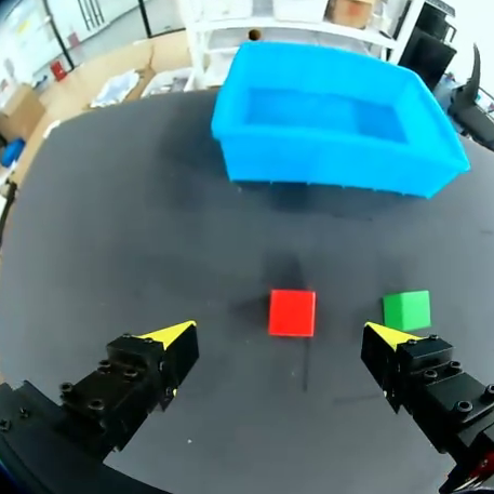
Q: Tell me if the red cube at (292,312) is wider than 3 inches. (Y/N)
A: N.
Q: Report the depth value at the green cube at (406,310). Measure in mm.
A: 150 millimetres.
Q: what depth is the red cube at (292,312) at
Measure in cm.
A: 14.5 centimetres.
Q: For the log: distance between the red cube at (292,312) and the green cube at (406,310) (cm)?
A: 8.9 centimetres.
